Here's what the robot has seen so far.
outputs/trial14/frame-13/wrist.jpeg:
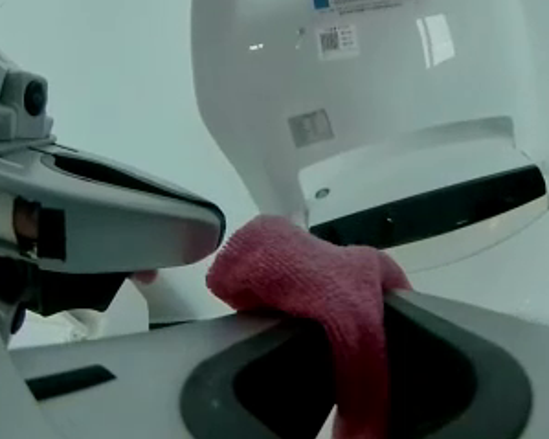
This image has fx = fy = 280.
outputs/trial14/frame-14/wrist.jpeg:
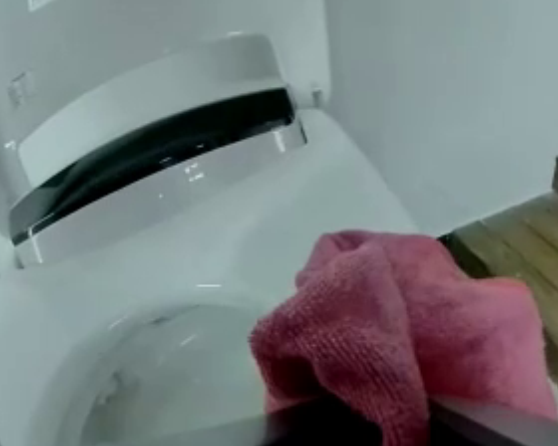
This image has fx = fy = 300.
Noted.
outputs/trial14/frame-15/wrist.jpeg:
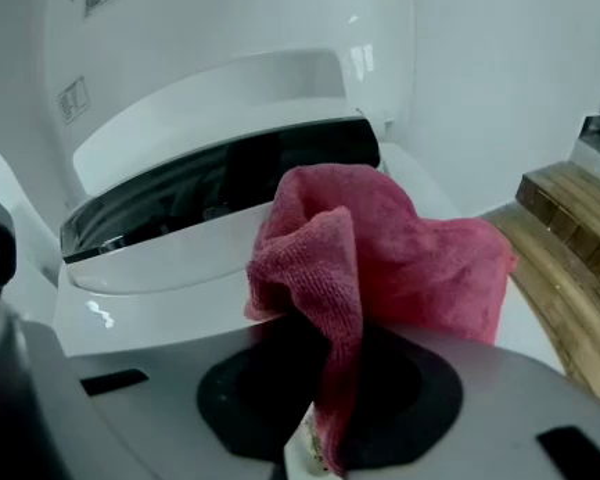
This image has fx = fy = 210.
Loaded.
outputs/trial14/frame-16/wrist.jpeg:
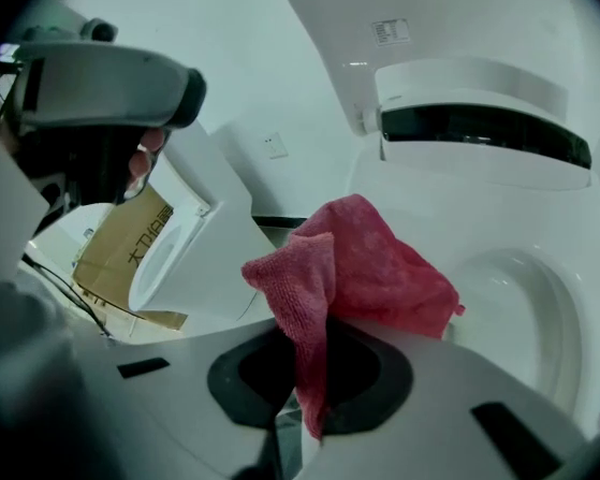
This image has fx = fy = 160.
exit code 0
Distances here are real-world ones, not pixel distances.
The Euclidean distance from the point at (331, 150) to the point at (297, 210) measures 14.1in.
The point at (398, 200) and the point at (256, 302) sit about 30.5in from each other.
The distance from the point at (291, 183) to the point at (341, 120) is 12.4in.
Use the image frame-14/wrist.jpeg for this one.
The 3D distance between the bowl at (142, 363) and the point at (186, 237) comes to 7.5in.
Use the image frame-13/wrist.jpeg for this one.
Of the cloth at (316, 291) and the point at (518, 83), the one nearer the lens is the cloth at (316, 291).
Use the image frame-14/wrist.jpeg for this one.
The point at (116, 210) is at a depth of 10.1in.
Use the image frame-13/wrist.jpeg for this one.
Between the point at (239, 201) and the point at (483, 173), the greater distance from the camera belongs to the point at (239, 201).
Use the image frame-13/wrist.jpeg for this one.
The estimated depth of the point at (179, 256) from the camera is 5.0in.
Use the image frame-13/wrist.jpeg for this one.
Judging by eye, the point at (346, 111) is 12.3in from the camera.
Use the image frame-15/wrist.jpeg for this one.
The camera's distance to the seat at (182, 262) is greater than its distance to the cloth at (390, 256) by 1.5in.
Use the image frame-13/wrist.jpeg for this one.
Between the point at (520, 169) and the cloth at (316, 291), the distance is 13.0in.
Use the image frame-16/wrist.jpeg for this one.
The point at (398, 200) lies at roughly 5.6in from the camera.
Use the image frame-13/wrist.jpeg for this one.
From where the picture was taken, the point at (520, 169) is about 9.6in away.
